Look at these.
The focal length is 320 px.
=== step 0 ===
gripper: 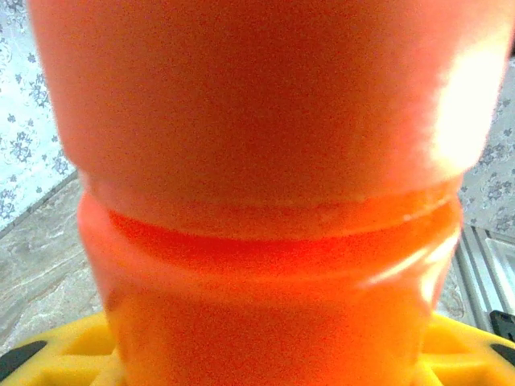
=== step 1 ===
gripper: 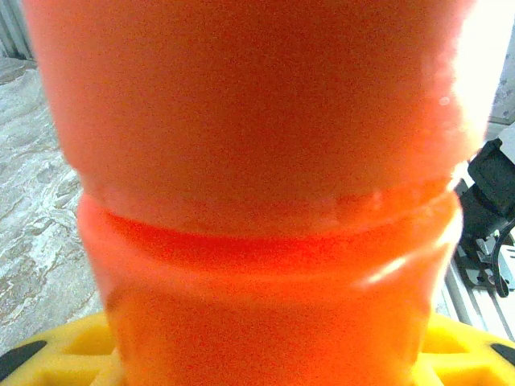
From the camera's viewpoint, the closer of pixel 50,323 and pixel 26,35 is pixel 50,323.
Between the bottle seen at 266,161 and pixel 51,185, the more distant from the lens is pixel 51,185.
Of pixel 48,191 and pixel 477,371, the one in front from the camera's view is pixel 477,371.
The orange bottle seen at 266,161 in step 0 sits 4.2 cm from the camera.
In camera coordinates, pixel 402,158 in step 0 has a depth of 4.4 cm.
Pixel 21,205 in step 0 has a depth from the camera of 48.4 cm.
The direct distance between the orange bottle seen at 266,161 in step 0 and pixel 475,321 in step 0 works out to 59.8 cm.
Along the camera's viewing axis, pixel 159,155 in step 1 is 4.5 cm out.
